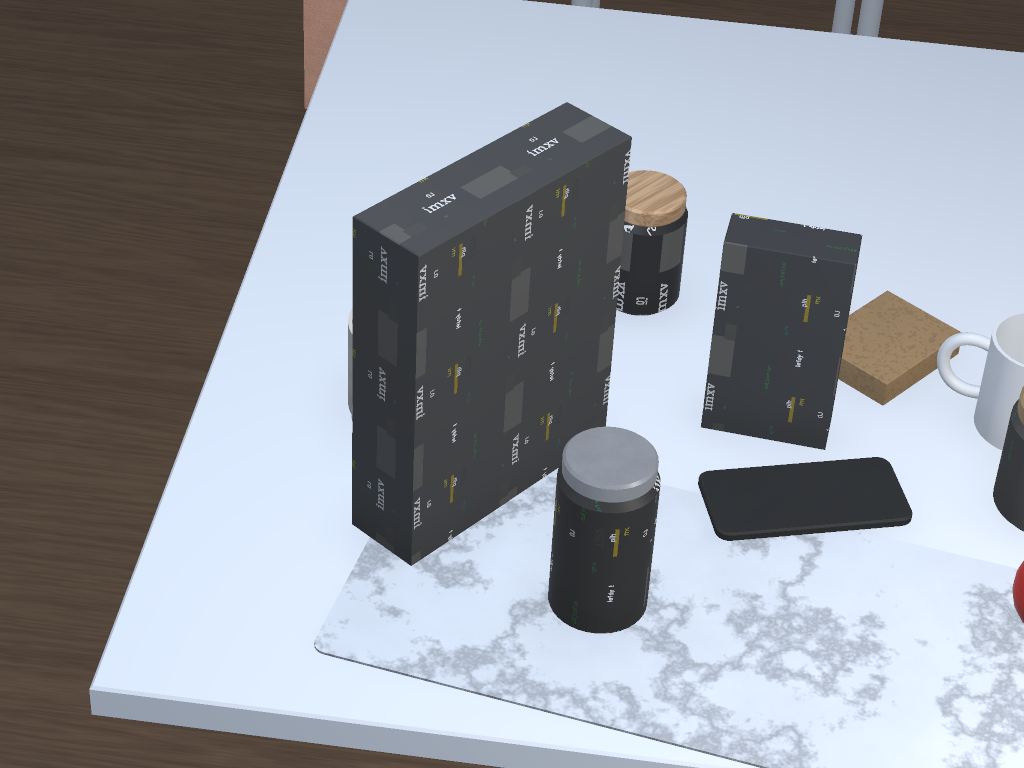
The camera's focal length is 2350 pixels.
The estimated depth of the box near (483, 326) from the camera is 1.6 m.
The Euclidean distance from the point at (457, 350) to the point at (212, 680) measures 0.3 m.
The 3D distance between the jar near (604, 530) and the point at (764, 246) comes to 0.3 m.
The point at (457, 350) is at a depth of 1.6 m.
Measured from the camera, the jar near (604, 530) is 1.5 m away.
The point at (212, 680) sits 1.6 m from the camera.
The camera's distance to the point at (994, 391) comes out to 1.8 m.
